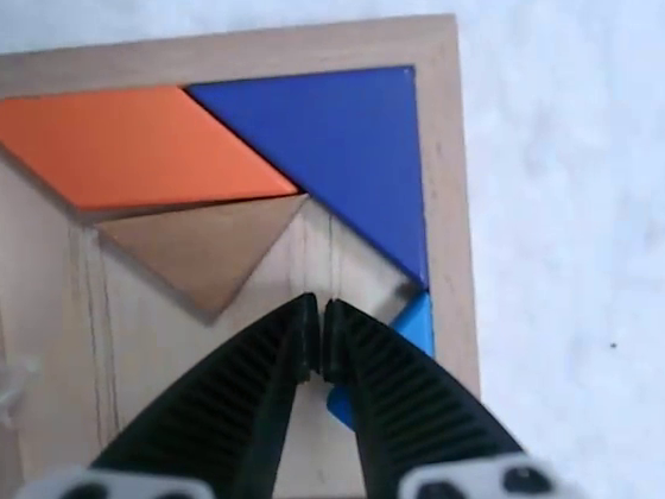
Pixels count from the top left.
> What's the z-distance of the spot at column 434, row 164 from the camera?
Roughly 5 inches.
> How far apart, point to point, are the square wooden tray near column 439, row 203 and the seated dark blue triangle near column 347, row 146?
It's about 1 inch.
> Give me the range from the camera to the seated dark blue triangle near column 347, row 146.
Its depth is about 5 inches.
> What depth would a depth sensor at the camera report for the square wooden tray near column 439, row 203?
About 5 inches from the camera.
